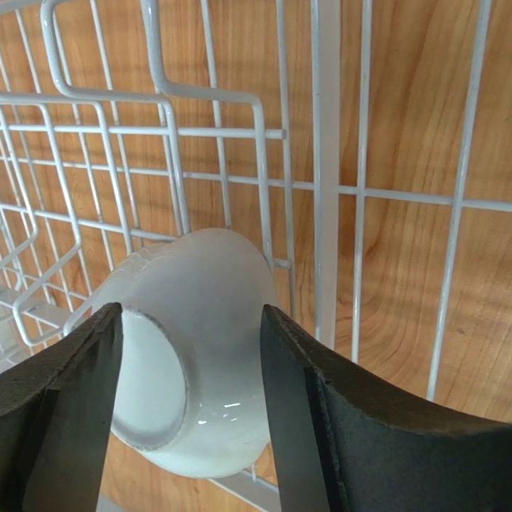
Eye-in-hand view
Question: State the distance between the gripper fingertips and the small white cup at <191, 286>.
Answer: Approximately 1.1 centimeters

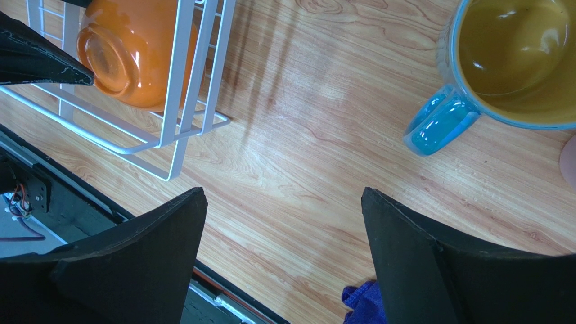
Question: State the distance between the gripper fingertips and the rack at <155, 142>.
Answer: Approximately 13.7 centimeters

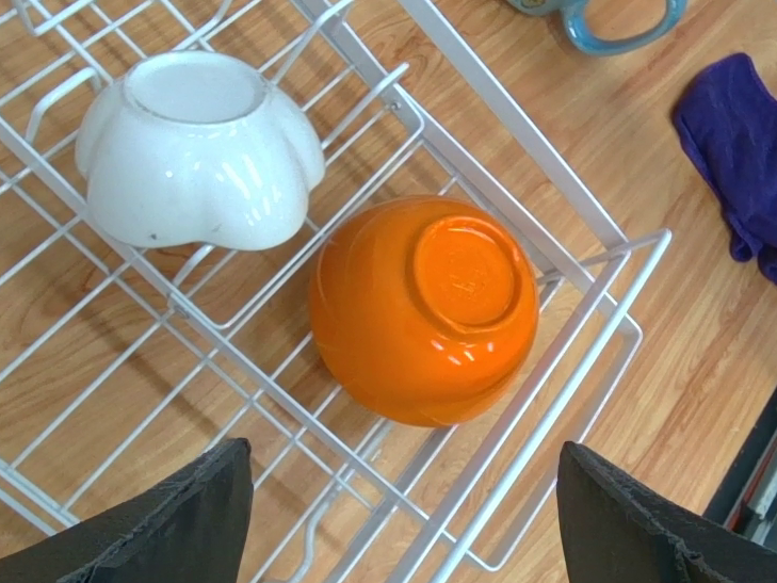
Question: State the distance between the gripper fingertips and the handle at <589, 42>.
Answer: Approximately 42.9 centimeters

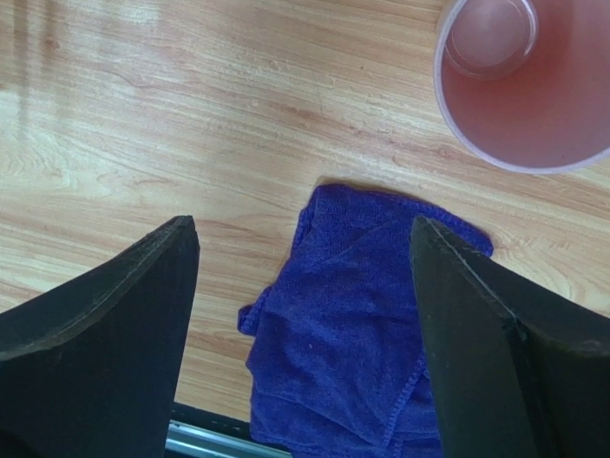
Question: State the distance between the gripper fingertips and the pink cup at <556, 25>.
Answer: Approximately 22.5 centimeters

